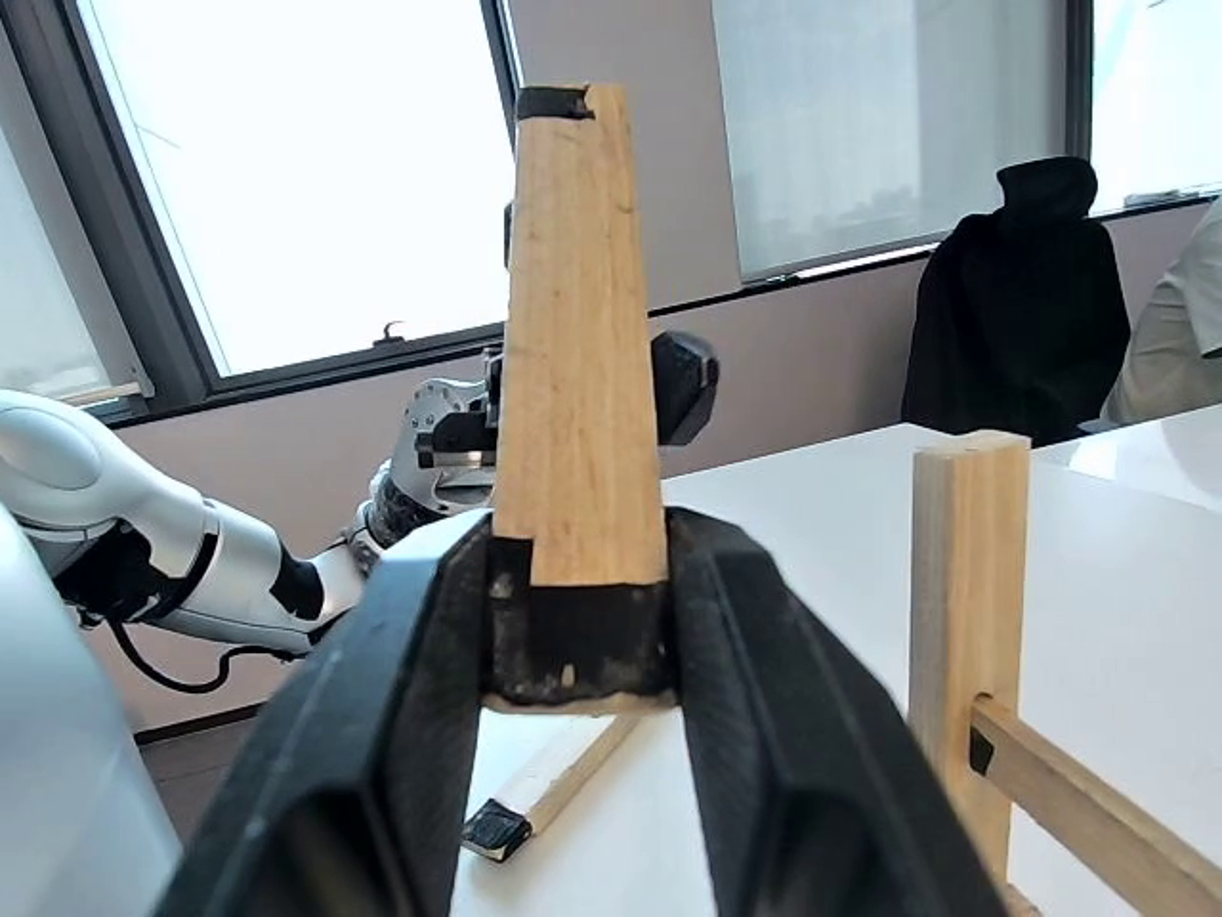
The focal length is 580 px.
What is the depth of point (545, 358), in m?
0.106
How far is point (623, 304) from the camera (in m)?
0.111
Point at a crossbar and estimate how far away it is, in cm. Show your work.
Position in the image: (1077, 795)
Opposite edges: (1068, 848), (1115, 787)
Apparent size = sqrt((1115 - 1068)^2 + (848 - 787)^2) = 77 px
True size: about 2.4 cm
Distance = focal length * true size / apparent size = 580 * 2.4 / 77 = 18.1 cm
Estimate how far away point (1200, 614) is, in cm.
41.5
